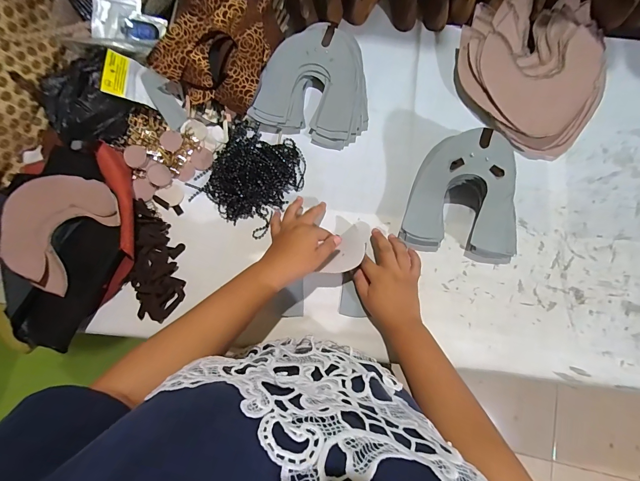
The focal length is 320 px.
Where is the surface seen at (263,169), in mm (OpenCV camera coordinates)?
(-88, -111, 490)

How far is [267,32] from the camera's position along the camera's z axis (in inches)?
20.00

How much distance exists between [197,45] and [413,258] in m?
0.459

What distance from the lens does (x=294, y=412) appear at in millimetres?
192

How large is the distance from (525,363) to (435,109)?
414mm

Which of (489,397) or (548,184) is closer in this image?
(548,184)

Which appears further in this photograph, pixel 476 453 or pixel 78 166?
pixel 78 166

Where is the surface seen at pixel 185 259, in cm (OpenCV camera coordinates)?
(-20.8, 3.0, 48.9)

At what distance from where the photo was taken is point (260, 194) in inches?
19.59

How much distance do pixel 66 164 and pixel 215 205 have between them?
10.01 inches

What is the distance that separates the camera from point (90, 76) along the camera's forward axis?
1.536 feet

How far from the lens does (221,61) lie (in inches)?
18.88

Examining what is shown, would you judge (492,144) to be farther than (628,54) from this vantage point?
No

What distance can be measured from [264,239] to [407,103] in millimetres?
335

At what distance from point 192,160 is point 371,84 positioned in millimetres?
332

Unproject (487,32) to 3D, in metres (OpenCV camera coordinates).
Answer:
(0.264, -0.328, 0.496)

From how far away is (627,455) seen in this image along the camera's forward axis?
110.0cm

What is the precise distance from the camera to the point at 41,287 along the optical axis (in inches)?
17.44

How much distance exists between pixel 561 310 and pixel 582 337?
0.145ft

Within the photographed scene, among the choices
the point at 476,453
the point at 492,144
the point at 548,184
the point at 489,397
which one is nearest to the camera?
the point at 476,453

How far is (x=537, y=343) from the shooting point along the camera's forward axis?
0.453 m

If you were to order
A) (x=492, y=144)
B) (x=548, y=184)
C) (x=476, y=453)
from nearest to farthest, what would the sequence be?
(x=476, y=453) < (x=492, y=144) < (x=548, y=184)

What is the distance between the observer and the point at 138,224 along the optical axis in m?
0.484
